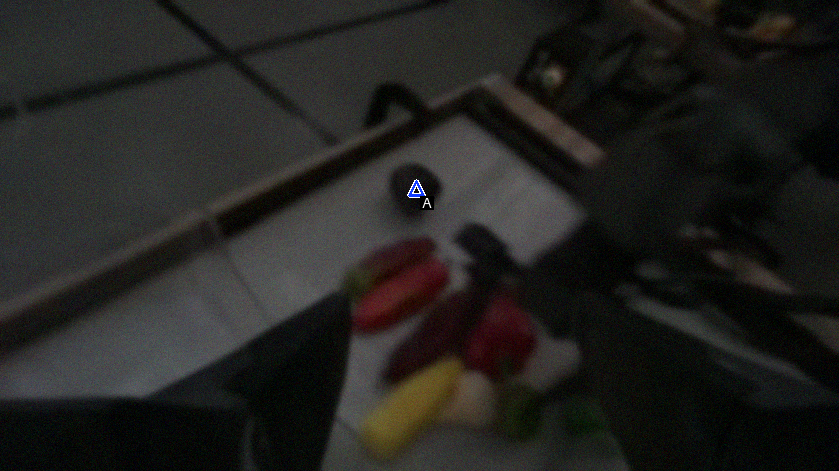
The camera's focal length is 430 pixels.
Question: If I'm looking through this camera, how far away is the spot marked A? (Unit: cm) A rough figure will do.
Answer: Roughly 51 cm

